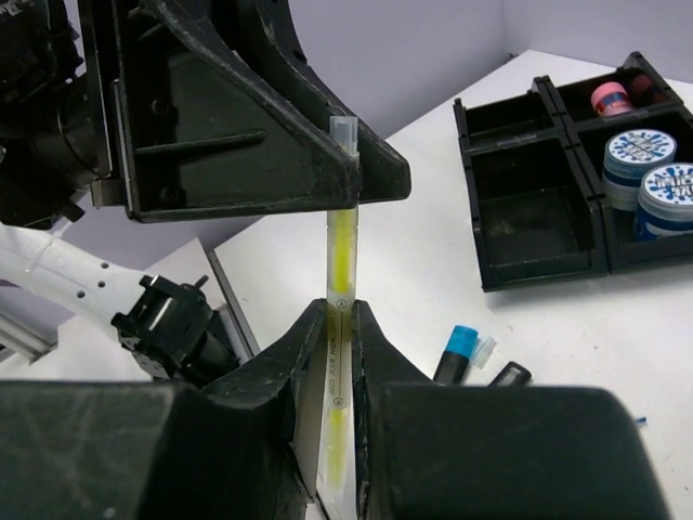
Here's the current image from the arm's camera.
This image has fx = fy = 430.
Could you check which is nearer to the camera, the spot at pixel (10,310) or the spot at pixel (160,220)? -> spot at pixel (160,220)
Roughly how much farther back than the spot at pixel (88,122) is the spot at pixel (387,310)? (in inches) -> 12.3
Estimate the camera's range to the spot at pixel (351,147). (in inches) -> 5.3
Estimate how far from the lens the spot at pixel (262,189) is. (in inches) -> 5.3
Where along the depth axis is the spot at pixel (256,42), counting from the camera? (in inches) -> 6.6
